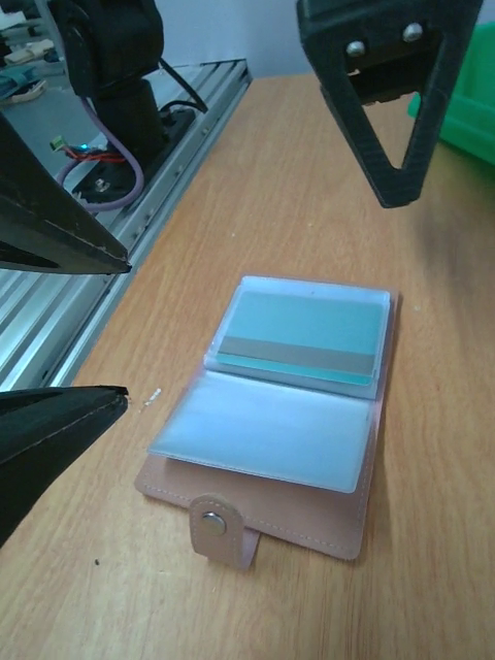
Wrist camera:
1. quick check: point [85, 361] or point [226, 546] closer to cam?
Point [226, 546], it seems.
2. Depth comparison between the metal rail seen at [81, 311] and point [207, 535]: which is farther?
The metal rail seen at [81, 311] is further away.
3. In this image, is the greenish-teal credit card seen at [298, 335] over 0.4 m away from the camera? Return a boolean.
false
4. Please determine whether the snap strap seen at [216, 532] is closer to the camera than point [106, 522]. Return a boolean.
true
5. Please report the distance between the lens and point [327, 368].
That's 0.211 m.
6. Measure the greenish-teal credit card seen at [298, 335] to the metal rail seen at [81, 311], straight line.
It's about 0.169 m.
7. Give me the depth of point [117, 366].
Close to 0.251 m.
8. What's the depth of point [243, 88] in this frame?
0.604 m or so.
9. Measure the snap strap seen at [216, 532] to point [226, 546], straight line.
Approximately 0.009 m.
